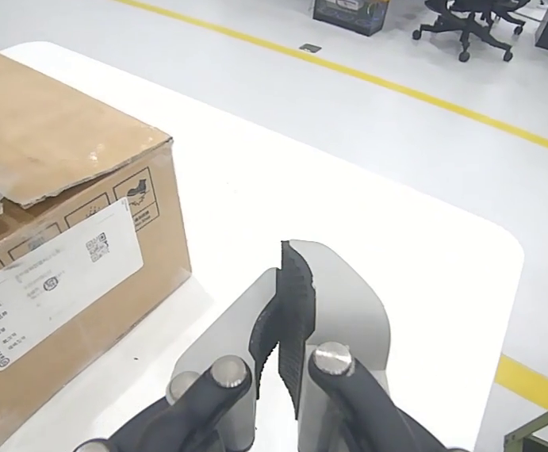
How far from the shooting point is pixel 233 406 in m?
0.078

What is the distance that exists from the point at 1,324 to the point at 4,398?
0.070 metres

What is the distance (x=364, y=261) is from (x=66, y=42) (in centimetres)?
254.0

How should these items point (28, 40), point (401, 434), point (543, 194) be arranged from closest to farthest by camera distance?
point (401, 434) → point (543, 194) → point (28, 40)

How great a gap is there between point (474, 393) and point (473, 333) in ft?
0.221

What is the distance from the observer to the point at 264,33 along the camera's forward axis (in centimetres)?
259.9

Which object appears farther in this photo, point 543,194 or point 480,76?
point 480,76

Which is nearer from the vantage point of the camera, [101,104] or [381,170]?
[101,104]

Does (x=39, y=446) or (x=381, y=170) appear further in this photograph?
(x=381, y=170)

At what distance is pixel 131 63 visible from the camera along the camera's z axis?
85.30 inches

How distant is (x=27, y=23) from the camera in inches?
97.72

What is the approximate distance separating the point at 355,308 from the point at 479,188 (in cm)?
174.7

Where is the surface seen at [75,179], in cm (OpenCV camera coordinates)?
(-12.7, -2.8, 24.4)

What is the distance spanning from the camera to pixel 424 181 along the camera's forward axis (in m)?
1.613

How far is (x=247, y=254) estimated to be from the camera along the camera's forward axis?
1.431ft

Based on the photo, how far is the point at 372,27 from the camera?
2.743 metres

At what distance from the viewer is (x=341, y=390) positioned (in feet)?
0.254

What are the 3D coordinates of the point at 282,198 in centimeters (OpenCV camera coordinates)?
(0.5, -3.3, 50.8)

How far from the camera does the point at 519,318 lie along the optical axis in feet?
3.765

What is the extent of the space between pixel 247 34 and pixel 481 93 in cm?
149.9

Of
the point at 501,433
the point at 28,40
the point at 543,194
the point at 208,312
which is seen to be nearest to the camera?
the point at 208,312

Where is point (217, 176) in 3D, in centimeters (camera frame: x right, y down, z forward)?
(-8.3, -6.5, 53.4)

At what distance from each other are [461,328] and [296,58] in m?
2.273
